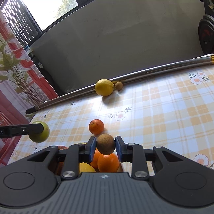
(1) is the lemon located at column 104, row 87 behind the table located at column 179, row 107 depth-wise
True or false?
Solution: true
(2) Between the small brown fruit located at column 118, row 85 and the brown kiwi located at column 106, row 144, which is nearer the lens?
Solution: the brown kiwi
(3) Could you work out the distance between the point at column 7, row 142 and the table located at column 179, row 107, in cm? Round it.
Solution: 102 cm
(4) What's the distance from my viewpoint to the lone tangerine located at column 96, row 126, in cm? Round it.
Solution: 29 cm
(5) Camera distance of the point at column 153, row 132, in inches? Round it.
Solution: 9 in
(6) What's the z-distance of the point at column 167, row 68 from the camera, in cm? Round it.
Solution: 35 cm
